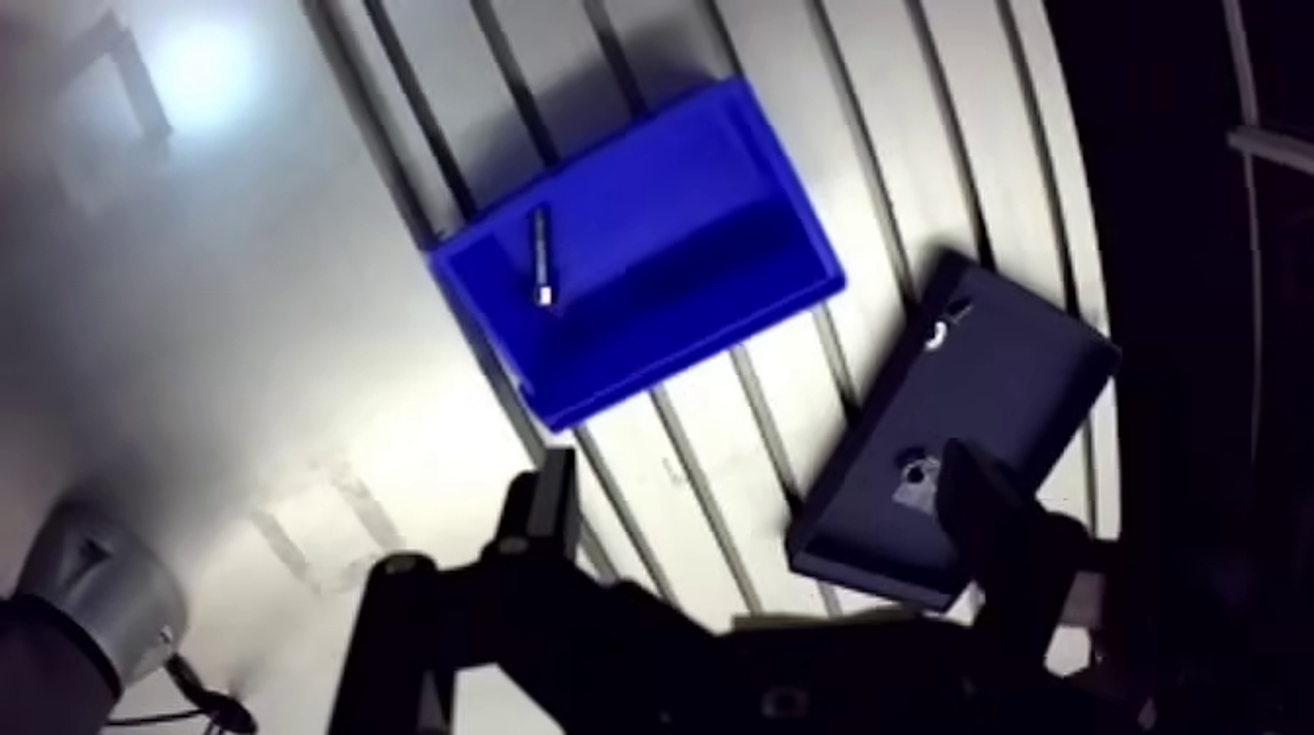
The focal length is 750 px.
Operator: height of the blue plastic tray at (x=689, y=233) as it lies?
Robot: 68 mm
